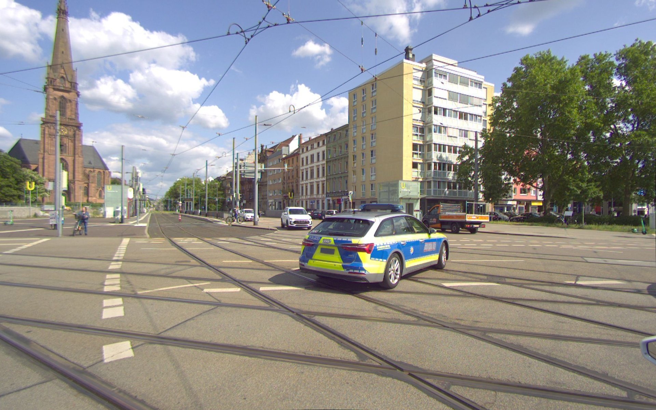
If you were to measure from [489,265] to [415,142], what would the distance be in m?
44.5

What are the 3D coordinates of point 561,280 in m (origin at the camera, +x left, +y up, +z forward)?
(-4.94, -1.50, 7.20)

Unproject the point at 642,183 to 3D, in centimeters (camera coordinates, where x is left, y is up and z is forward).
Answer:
(-3266, 238, 3516)

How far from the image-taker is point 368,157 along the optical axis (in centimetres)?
5706

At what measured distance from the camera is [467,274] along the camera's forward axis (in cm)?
768

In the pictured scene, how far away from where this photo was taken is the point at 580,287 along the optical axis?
6.54 meters

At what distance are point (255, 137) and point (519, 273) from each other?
24.8 metres

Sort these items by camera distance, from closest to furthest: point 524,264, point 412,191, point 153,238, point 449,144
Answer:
point 524,264 < point 153,238 < point 412,191 < point 449,144

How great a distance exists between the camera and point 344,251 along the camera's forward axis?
5735 mm

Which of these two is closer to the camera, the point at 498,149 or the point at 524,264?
the point at 524,264

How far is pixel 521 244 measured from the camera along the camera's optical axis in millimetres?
14020

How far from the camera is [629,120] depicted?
37.1 m

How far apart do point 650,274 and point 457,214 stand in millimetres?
14408

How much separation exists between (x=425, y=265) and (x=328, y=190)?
201 feet

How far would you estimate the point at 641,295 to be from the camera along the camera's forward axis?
5.90 m

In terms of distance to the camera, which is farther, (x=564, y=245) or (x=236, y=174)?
(x=236, y=174)

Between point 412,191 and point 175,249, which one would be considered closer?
point 175,249

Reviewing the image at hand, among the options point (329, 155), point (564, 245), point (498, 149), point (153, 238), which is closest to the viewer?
point (564, 245)

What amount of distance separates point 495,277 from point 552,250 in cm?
667

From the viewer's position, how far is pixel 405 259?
7100 mm

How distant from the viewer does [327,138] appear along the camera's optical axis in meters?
70.9

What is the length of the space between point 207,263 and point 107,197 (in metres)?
43.0

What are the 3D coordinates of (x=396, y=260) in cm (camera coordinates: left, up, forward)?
(-131, -101, 674)
